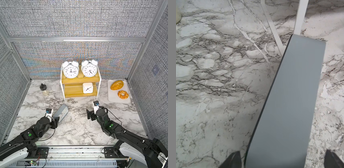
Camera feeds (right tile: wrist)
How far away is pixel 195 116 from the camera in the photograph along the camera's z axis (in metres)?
0.213

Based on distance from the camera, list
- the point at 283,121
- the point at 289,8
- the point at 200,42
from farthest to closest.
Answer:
the point at 289,8 > the point at 200,42 > the point at 283,121

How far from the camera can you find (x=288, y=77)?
12.1 cm

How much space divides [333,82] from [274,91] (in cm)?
17.1

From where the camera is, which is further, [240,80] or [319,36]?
[319,36]

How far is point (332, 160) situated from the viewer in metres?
0.076

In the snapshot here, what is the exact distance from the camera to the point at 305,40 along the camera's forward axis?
0.472 ft

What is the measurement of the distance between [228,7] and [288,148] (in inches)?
13.22

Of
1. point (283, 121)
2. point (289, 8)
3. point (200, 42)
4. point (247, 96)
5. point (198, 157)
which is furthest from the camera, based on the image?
point (289, 8)

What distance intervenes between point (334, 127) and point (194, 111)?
212 millimetres

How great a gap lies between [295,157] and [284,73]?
6.5 cm

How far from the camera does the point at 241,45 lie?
0.907 feet

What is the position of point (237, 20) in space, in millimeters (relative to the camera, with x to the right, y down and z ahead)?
(-47, -135, 313)

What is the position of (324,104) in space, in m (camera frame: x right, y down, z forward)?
(0.110, 0.032, 0.213)

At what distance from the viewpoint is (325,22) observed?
0.309 m

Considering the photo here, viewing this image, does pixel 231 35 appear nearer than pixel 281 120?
No

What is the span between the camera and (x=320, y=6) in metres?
0.338

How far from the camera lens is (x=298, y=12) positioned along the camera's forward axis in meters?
0.160

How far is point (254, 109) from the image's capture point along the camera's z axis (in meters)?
0.214

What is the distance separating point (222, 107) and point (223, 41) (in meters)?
0.132

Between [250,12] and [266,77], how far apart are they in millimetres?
175

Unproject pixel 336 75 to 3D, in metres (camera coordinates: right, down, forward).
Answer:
(0.148, -0.015, 0.239)

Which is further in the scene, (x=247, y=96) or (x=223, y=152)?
(x=247, y=96)
